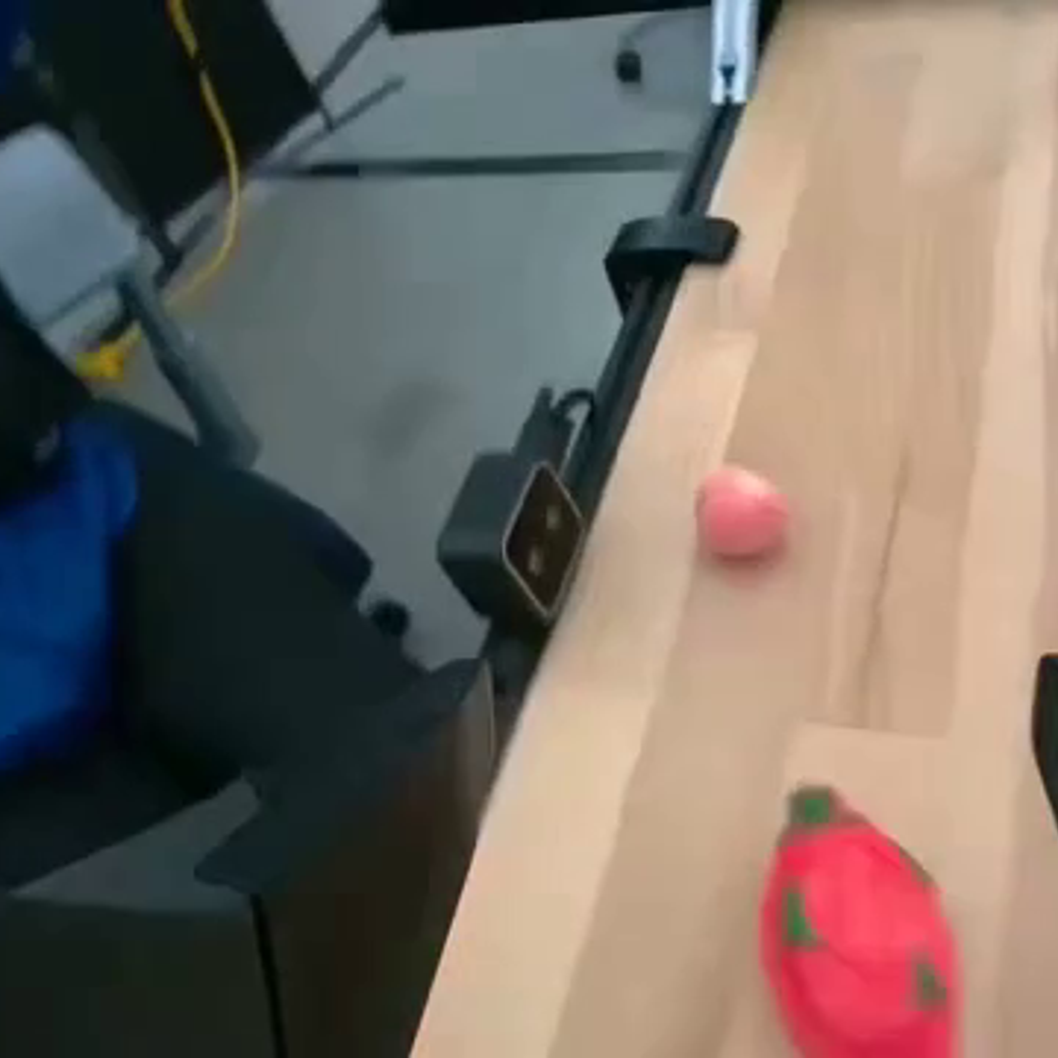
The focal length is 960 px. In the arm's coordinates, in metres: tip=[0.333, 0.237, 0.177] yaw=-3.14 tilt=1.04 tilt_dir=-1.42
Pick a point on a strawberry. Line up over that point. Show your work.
Strawberry: pixel (859, 941)
Spot straight below the gripper: (861, 981)
Gap right in the picture ≈ 0.000 m
Gap up in the picture ≈ 0.008 m
Picture right, in the arm's axes = (cos(yaw), sin(yaw)) = (cos(-3.14), sin(-3.14)) = (-1.000, -0.002)
Picture up, in the arm's axes = (-sin(yaw), cos(yaw)) = (0.002, -1.000)
Move = gap right * picture right + gap up * picture up = 0.000 * (-1.000, -0.002) + 0.008 * (0.002, -1.000) = (0.000, -0.008) m
Goal = tip + move = (0.333, 0.237) + (0.000, -0.008) = (0.333, 0.229) m
Length of the move = sqrt(0.000^2 + (-0.008)^2) = 0.008 m
Lined up to begin with (within 0.02 m)? 0.008 < 0.02, so yes
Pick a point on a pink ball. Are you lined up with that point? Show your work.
Pink ball: pixel (742, 512)
Spot straight below the gripper: (861, 981)
Gap right in the picture ≈ -0.024 m
Gap up in the picture ≈ 0.154 m
Picture right, in the arm's axes = (cos(yaw), sin(yaw)) = (cos(-3.14), sin(-3.14)) = (-1.000, -0.002)
Picture up, in the arm's axes = (-sin(yaw), cos(yaw)) = (0.002, -1.000)
Move = gap right * picture right + gap up * picture up = -0.024 * (-1.000, -0.002) + 0.154 * (0.002, -1.000) = (0.024, -0.154) m
Goal = tip + move = (0.333, 0.237) + (0.024, -0.154) = (0.357, 0.083) m
Length of the move = sqrt(0.024^2 + (-0.154)^2) = 0.156 m
Lined up (within 0.02 m)? 0.156 >= 0.02, so no
